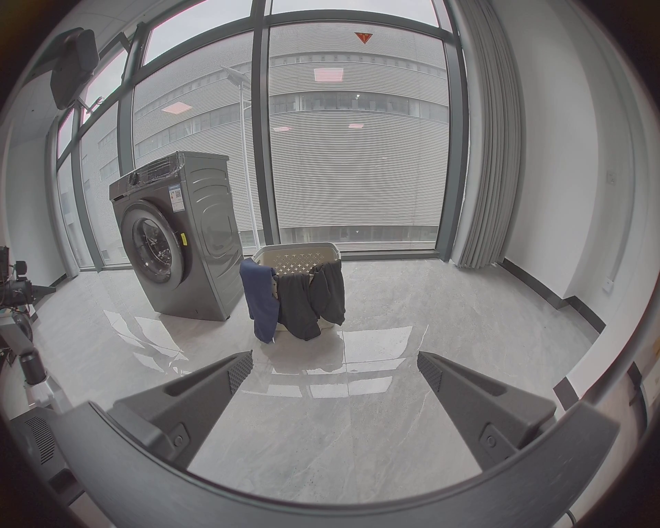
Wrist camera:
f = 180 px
The surface at <339, 217> to the surface at <448, 227>, how far in centimeters?
91.9 centimetres
Which has more distance from the camera: the basket at pixel <297, 259> or the washer at pixel <176, 234>?
The basket
Report the depth value at the surface at <238, 367>. (Unit: centimeters)
9.0 centimetres
The surface at <439, 339> closer than the surface at <468, 230>?
Yes
Compute the depth of the surface at <448, 227> in camera coordinates. (Unit: centimeters)
131.9 centimetres
I'm wondering how far the surface at <238, 367> is from the washer at pixel <176, 234>. (Unit: centimeters)
80.1 centimetres
Tell me the distance between the camera and the surface at <195, 143>. (Unit: centimeters)
103.2 centimetres
